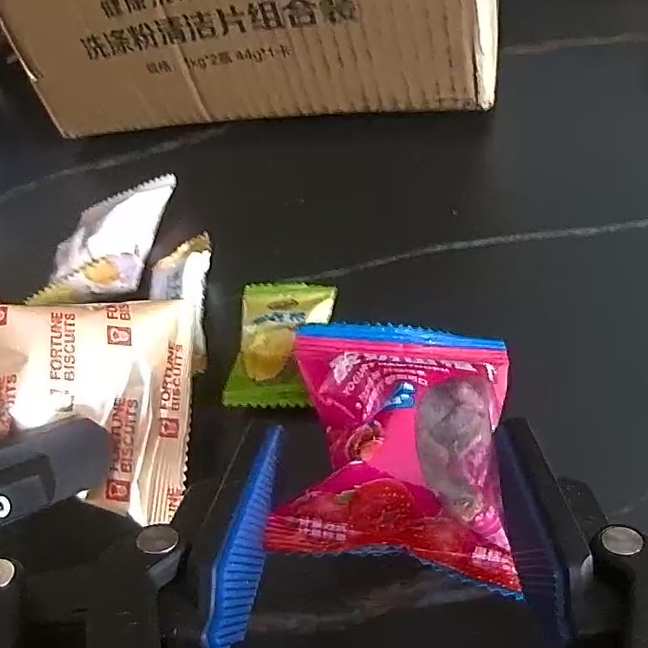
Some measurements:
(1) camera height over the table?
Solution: 14.8 cm
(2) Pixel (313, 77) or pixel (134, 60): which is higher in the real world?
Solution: pixel (134, 60)
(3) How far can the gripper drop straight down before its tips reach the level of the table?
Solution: 2.4 cm
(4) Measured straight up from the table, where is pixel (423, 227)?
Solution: 0.0 cm
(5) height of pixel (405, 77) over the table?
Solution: 2.4 cm
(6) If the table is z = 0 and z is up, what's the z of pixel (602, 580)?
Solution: 6.2 cm
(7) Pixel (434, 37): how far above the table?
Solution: 4.3 cm
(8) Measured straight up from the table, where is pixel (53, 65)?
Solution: 5.4 cm
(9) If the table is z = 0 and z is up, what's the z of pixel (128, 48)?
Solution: 5.4 cm
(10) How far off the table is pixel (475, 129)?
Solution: 0.0 cm
